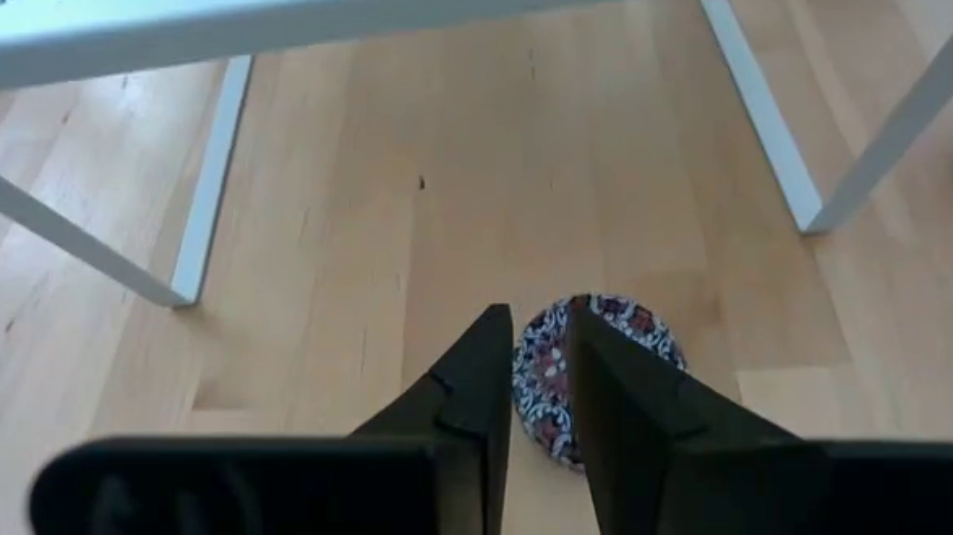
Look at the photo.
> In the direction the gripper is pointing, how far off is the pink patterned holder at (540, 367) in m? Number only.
0.062
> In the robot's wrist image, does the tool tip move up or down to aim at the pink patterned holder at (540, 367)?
down
